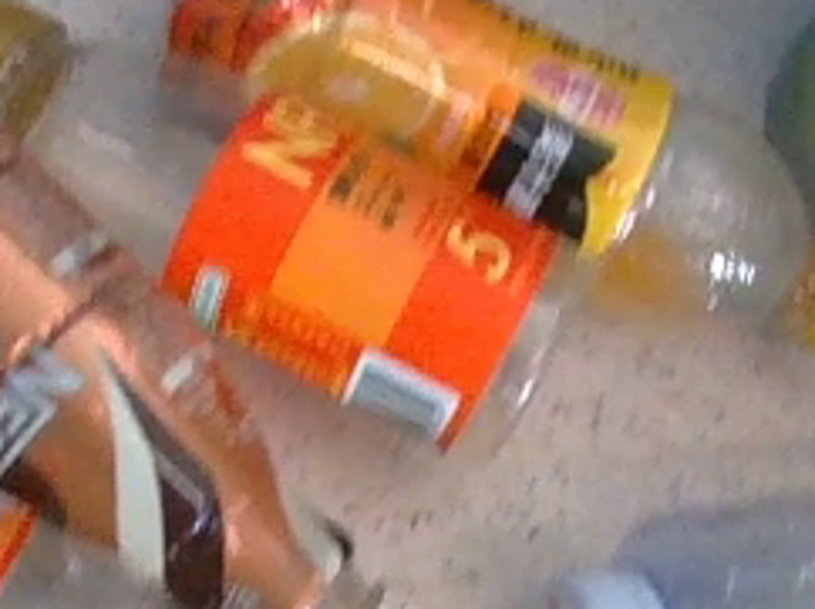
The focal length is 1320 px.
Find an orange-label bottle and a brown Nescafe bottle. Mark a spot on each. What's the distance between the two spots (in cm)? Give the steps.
Orange-label bottle: pixel (335, 254), depth ~ 28.4 cm
Brown Nescafe bottle: pixel (42, 365), depth ~ 24.7 cm
Gap across the image ~ 5.7 cm
Depth gap = 28.4 - 24.7 = 3.7 cm
Straight-line distance = sqrt(gap across the image**2 + depth gap**2) = sqrt(5.7**2 + 3.7**2) = 6.8 cm
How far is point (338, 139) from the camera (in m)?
0.296
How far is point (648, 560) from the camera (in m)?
0.293
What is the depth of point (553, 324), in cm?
28.8
